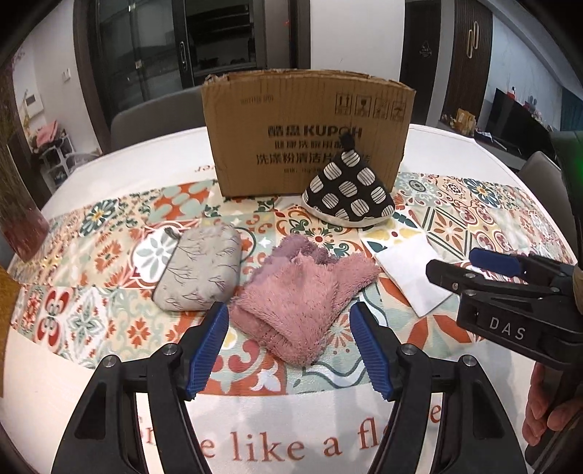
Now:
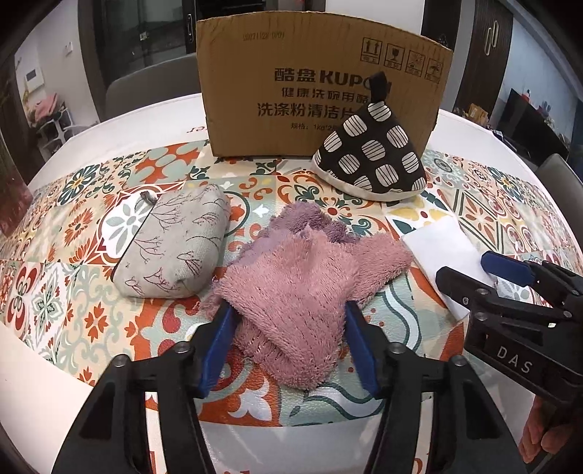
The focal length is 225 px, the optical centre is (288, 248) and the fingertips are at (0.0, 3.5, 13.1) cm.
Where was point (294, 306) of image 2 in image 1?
[293, 309]
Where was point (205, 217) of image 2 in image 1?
[226, 250]
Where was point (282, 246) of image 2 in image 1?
[282, 270]
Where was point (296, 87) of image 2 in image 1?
[285, 140]
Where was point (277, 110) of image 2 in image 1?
[272, 159]
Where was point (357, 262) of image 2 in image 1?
[336, 277]
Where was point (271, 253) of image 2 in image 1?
[274, 276]
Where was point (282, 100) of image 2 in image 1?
[275, 151]
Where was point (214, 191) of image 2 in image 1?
[229, 231]
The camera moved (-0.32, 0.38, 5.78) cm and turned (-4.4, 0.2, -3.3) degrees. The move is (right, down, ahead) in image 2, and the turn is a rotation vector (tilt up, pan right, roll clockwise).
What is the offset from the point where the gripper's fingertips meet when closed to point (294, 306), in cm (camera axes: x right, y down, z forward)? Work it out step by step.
Match in image 1: (293, 309)
Lens distortion: small
With the camera's turn undone = (293, 309) rotated by (4.4, -0.2, 3.3) degrees = (289, 291)
Shift in y = 291 - 306 = -15 px
Pixels from centre = 291 - 248 = 43 px
Depth = (focal length * move down - pixels from centre * move ahead) / shift = (225 * 0.38 - 43 * 5.78) / (-15) = (85.5 - 248.54) / (-15) = -163.04 / (-15) = 10.9 cm
Right of the camera = (x - centre x) * depth / focal length = (294 - 288) * 10.9 / 225 = 0.3 cm
Down from the camera = (y - centre y) * depth / focal length = (306 - 248) * 10.9 / 225 = 2.8 cm
From the fingertips = (right, down, depth) - fingertips = (0.3, 2.8, 10.9) - (0.0, 3.5, 13.1) = (0.3, -0.7, -2.2) cm
Is that point where the fingertips would close? maybe
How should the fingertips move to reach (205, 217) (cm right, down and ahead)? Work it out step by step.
Match in image 1: (226, 250)
Lens distortion: too large to triangulate
Depth ~ 13.4 cm
Right of the camera ~ -5.3 cm
Down from the camera ~ -2.0 cm
From the fingertips = (right, down, depth) - fingertips = (-5.3, -2.0, 13.4) - (0.0, 3.5, 13.1) = (-5.3, -5.5, 0.3) cm
Is that point where the fingertips would close? no
